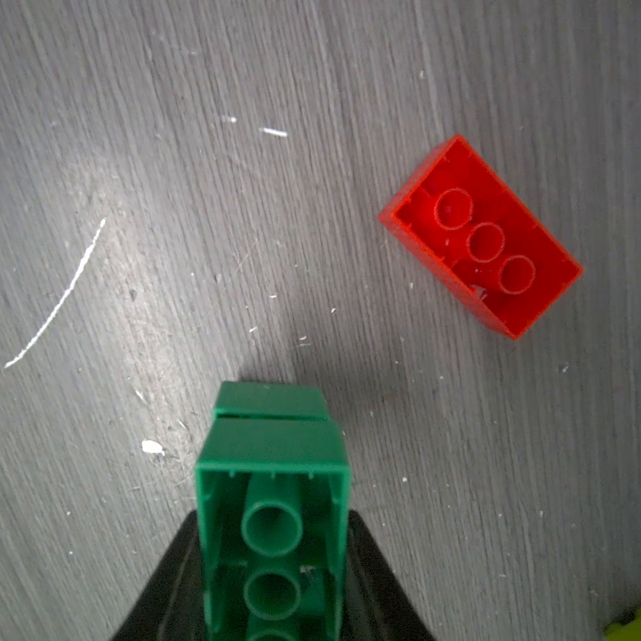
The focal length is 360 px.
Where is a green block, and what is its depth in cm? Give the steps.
Position in the image: (272, 466)
Endpoints: (197, 511), (347, 511)
Apparent size = 347 - 197 = 150 px
True size ~ 3.1 cm
Distance from the camera = focal length * true size / apparent size = 360 * 3.1 / 150 = 7.4 cm
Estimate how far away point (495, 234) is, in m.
0.125
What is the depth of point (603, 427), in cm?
16.1
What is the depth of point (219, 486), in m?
0.079
